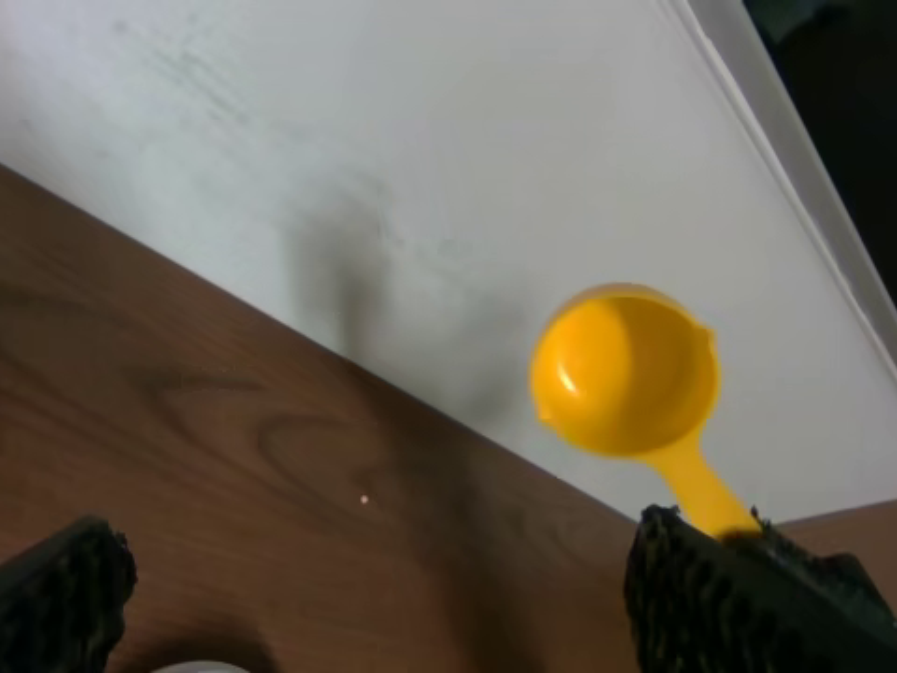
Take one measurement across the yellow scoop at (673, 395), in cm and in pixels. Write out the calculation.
True size ≈ 5.1 cm
Edge pixels: (633, 457), (710, 341)
Size in pixels = √((710 - 633)² + (457 - 341)²) = 139 px
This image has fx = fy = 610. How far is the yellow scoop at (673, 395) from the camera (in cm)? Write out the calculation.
Distance = focal length × true size / size in pixels = 610 × 5.1 / 139 = 22.4 cm
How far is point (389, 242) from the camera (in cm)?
43.8
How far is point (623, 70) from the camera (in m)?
0.328
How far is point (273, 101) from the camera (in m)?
0.349
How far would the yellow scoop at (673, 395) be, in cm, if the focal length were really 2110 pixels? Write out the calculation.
Distance = focal length × true size / size in pixels = 2110 × 5.1 / 139 = 77.4 cm
